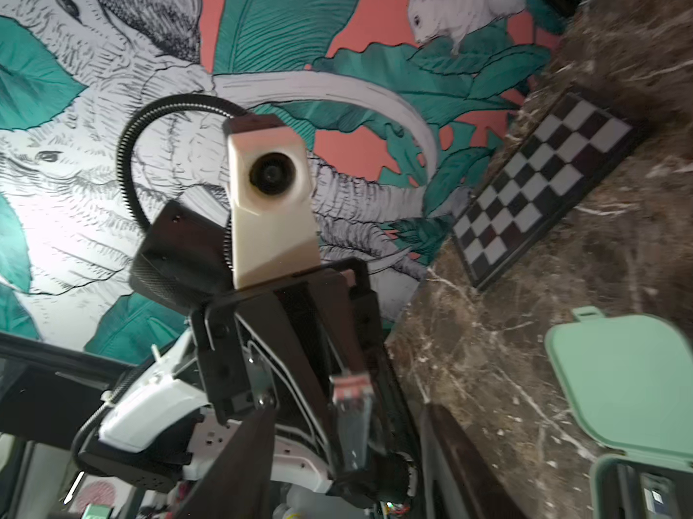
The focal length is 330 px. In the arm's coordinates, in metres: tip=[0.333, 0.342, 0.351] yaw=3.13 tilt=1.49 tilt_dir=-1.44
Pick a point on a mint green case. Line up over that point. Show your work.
Mint green case: pixel (629, 371)
Going straight down, the gripper lands: right of the image
Error right in the image ≈ -0.009 m
Error up in the image ≈ 0.117 m
Image right, in the arm's axes = (cos(yaw), sin(yaw)) = (cos(3.13), sin(3.13)) = (-1.000, 0.012)
Image up, in the arm's axes = (-sin(yaw), cos(yaw)) = (-0.012, -1.000)
Move = error right × image right + error up × image up = -0.009 × (-1.000, 0.012) + 0.117 × (-0.012, -1.000) = (0.008, -0.117) m
Goal = tip + move = (0.333, 0.342) + (0.008, -0.117) = (0.341, 0.225) m
Length of the move = √(0.008² + (-0.117)²) = 0.117 m
Lined up before moving (within 0.02 m)? 0.117 ≥ 0.02, so no
